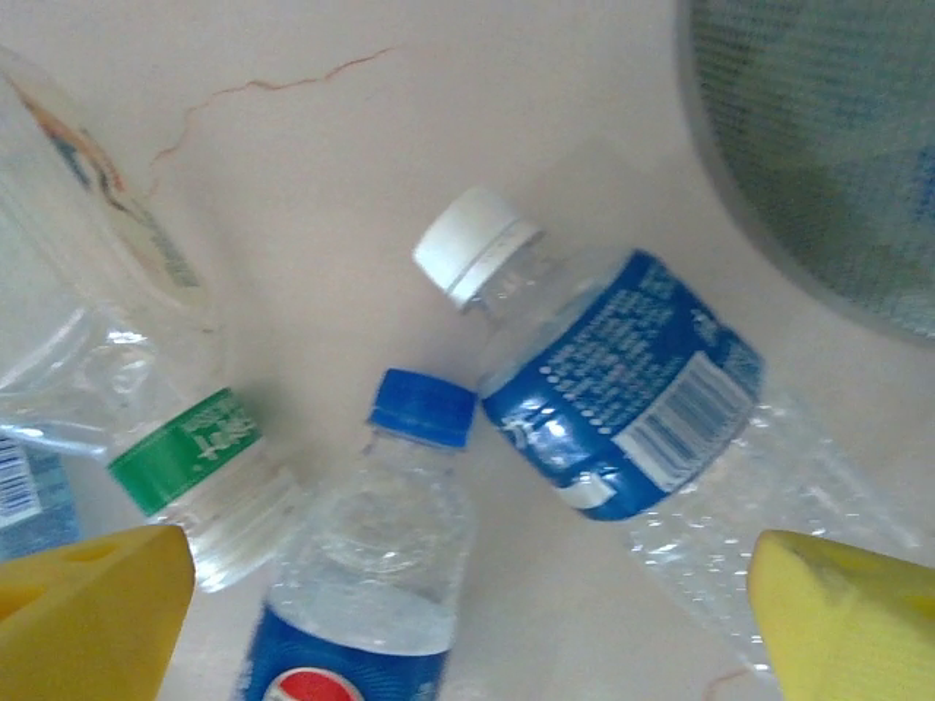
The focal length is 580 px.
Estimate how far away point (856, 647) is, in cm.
7.1
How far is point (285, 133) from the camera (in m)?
0.193
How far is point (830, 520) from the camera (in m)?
0.191
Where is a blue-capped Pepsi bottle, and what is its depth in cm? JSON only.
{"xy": [373, 584], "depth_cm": 15.2}
